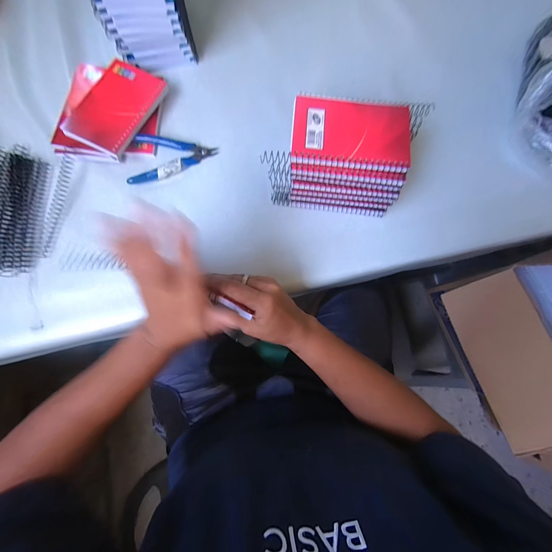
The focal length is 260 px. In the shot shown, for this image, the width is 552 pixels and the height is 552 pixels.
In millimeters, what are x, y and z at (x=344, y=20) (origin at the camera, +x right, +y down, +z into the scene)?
(113, -421, 431)

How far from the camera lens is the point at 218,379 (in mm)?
447

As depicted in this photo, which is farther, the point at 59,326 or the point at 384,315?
the point at 384,315

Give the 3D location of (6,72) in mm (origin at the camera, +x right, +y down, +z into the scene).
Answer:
(-405, -306, 393)

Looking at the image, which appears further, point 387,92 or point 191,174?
point 387,92

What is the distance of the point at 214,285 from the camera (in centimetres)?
25.8

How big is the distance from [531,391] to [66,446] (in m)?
0.655

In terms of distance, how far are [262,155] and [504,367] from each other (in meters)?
0.541

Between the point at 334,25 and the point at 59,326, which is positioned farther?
the point at 334,25

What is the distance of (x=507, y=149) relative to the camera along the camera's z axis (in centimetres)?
37.3

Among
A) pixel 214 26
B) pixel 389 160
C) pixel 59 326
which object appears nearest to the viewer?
pixel 389 160

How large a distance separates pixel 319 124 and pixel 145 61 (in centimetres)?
29.9

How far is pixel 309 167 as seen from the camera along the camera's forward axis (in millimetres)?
292

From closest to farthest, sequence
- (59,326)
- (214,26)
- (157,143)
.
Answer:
(59,326)
(157,143)
(214,26)

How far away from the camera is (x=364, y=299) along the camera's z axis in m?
0.529

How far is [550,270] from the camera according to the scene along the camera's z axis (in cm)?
50.7

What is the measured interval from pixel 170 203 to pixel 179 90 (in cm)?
18.6

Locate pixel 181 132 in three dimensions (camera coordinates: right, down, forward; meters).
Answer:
(-0.137, -0.209, 0.380)

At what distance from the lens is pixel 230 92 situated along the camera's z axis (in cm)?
39.6

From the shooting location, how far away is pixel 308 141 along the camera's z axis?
286mm

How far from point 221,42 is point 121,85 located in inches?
6.95

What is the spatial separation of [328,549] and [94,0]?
586mm

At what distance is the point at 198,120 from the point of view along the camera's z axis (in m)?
0.387
